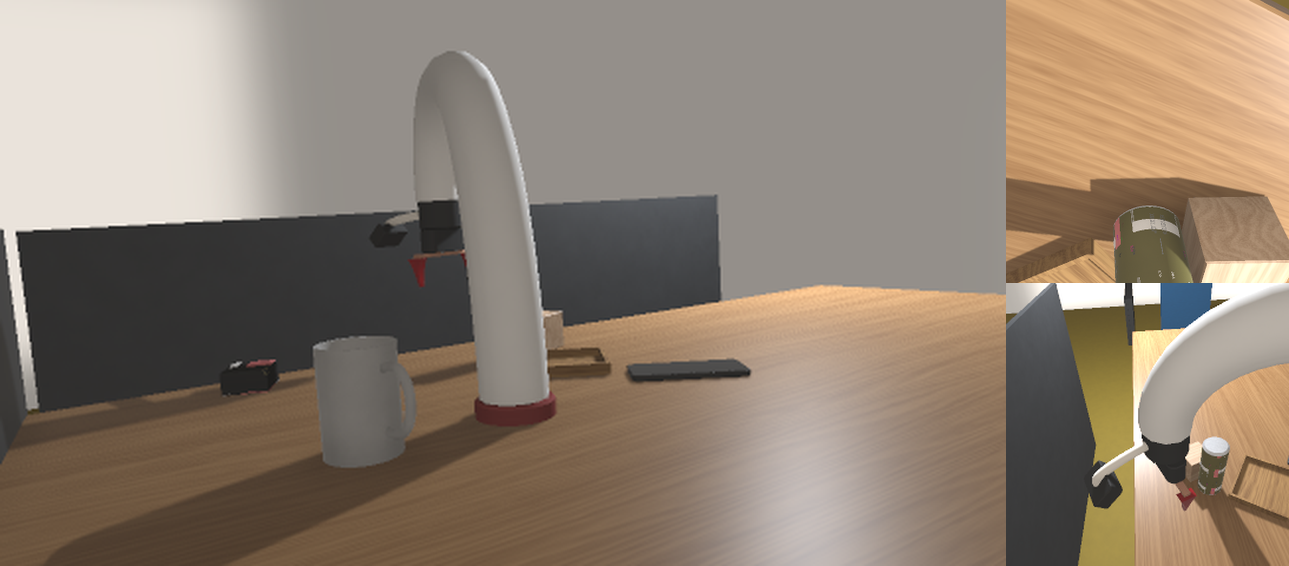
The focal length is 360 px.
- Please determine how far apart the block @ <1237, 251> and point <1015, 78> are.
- about 175 mm
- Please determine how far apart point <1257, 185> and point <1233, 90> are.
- about 86 mm
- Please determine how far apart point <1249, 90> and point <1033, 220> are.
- about 182 mm
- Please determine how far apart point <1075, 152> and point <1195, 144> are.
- about 80 mm
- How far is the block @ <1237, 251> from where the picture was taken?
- about 241 mm
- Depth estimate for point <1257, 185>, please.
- about 279 mm
